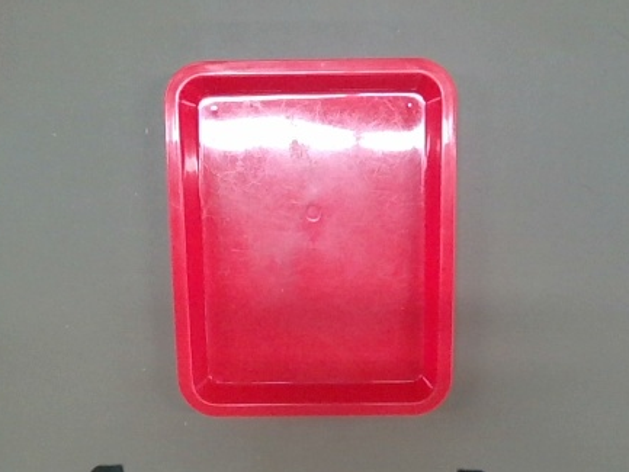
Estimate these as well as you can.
what depth is the spot at pixel (x=114, y=57) at
Reply in plain English.

About 55.3 cm.

How far is the spot at pixel (x=79, y=323) from me, looking through this camera? Reply in plain English.

57.2 cm, roughly.

The spot at pixel (x=31, y=376) — depth? Reply in plain English.

57.7 cm from the camera.

So how far is the spot at pixel (x=32, y=269) from the spot at pixel (x=31, y=376)? Reply in plain English.

approx 11.2 cm

How long would a straight line from the spot at pixel (x=114, y=57) to the spot at pixel (x=50, y=464) be? Reply in plain English.

Around 42.1 cm.

